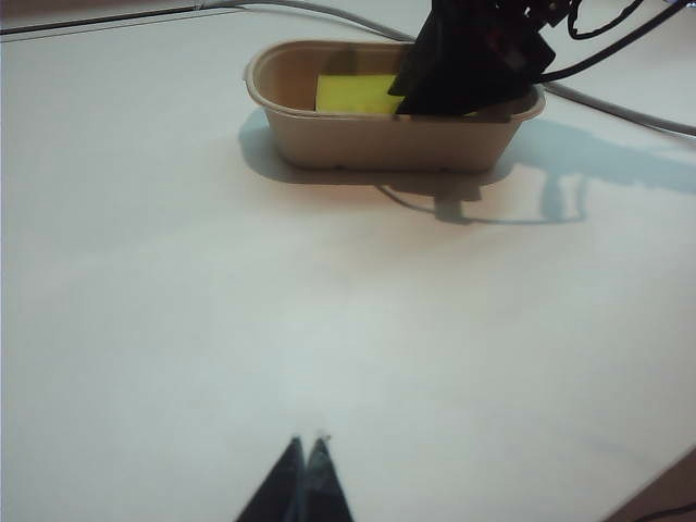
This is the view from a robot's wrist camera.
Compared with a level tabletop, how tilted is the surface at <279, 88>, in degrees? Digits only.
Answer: 71
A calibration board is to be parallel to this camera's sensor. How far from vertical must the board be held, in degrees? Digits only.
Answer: 44
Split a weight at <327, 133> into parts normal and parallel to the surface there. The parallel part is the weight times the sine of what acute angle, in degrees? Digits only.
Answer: 72
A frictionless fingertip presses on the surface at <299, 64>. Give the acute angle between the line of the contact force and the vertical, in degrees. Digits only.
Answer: 70
